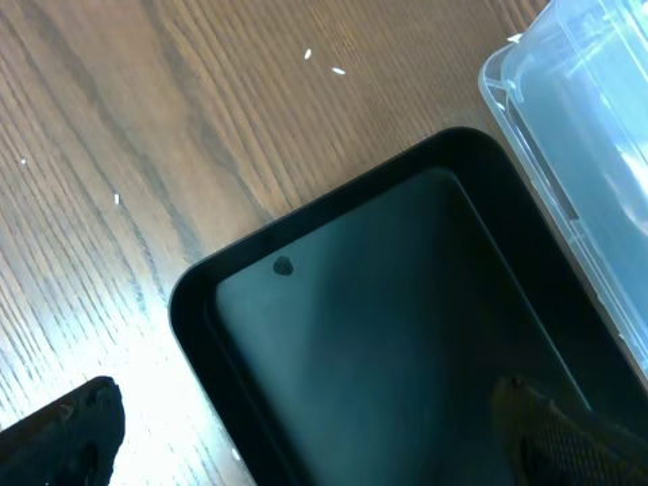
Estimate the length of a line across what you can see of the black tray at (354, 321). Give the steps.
Actual span ≈ 19.7 cm
Edges: (246, 462), (579, 283)
Apparent span = √((579 - 246)² + (462 - 283)²) = 378 px
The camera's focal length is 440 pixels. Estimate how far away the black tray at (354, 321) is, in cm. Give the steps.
Depth = focal length · actual span / apparent span = 440 · 19.7 / 378 = 22.9 cm
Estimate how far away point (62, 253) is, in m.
0.249
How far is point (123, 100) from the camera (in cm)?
25.9
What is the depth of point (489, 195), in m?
0.250
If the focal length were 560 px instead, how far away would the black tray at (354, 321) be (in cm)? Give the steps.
Depth = focal length · actual span / apparent span = 560 · 19.7 / 378 = 29.2 cm
